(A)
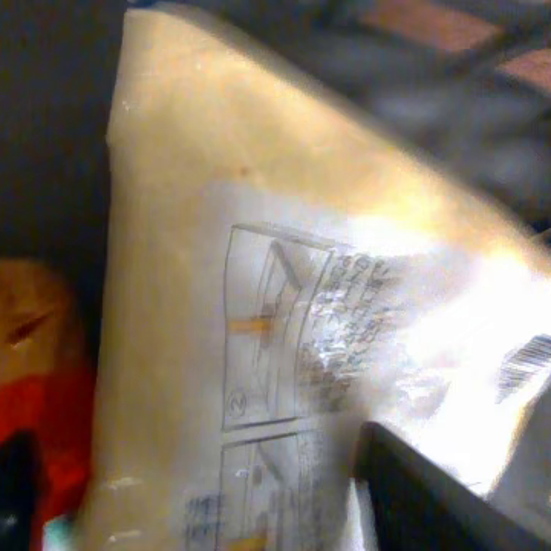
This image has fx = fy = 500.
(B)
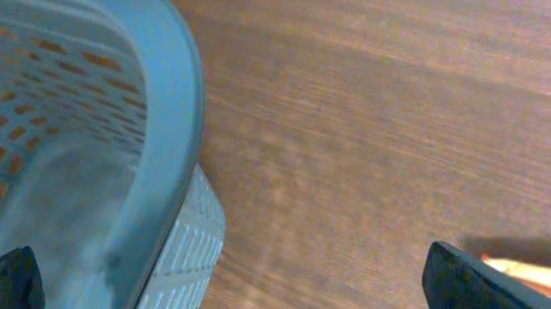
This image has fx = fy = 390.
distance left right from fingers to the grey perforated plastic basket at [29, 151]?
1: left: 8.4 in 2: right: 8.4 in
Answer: 1: left: 8.4 in
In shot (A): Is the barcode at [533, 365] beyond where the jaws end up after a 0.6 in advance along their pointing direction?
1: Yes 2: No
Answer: 1: Yes
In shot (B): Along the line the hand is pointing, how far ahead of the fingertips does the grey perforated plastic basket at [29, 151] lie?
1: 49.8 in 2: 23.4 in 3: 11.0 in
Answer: 3: 11.0 in
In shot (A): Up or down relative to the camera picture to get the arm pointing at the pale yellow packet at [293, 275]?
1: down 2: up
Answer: 2: up
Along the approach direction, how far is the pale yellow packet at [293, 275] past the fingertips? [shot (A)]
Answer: 0.4 in.
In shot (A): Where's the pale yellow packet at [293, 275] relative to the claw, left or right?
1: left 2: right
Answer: 2: right
